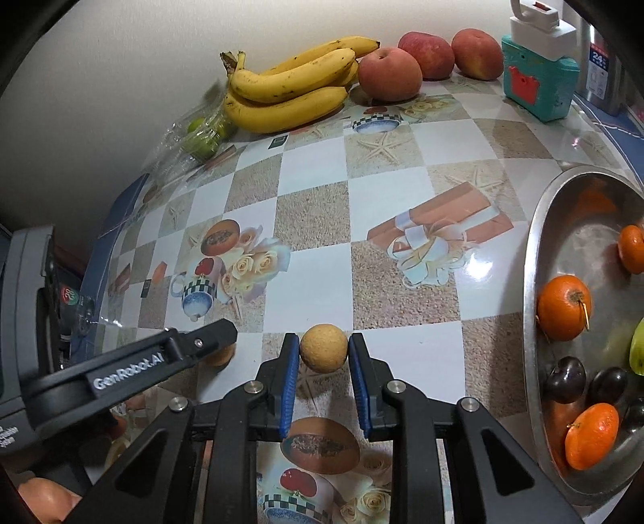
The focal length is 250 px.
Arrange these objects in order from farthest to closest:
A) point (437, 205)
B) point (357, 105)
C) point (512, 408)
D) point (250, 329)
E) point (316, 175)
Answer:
point (357, 105) > point (316, 175) > point (250, 329) > point (437, 205) > point (512, 408)

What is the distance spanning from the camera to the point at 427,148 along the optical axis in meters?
0.177

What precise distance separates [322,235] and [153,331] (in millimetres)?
212

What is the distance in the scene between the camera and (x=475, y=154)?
0.518 ft

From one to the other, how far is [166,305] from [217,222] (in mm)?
107

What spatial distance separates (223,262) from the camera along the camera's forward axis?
21.4 centimetres

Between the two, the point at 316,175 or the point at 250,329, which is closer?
the point at 250,329

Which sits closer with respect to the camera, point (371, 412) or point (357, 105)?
point (371, 412)

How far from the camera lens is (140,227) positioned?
32.5 cm

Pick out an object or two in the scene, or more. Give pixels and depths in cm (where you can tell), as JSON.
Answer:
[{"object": "small tan round fruit", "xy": [323, 349], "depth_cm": 11.5}, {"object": "steel bowl", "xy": [535, 258]}, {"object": "brown fruit", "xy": [219, 356]}, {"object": "teal charger block", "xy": [537, 81]}]

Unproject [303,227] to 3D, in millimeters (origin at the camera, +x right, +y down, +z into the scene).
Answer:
(-14, -40, 194)

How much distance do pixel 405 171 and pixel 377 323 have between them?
0.122 m

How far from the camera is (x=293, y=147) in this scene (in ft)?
0.780

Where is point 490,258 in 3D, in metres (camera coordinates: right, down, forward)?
(0.109, -0.012, 0.131)

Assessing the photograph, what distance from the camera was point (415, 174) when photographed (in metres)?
0.173

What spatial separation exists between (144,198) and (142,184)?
10.0 cm

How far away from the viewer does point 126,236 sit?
34.2cm

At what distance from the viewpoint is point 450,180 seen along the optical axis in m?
0.159
